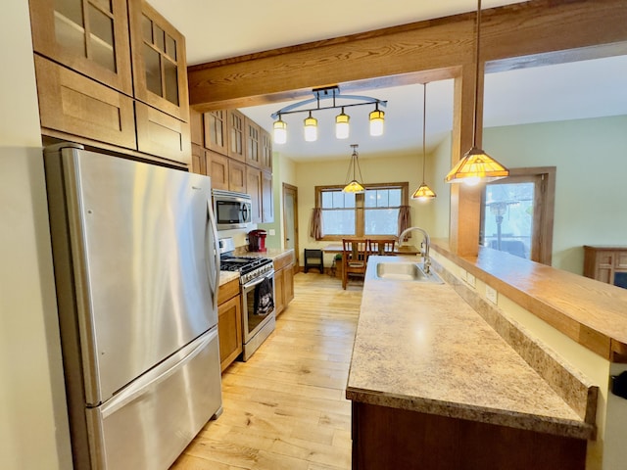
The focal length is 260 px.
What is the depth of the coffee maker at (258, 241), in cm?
375.2
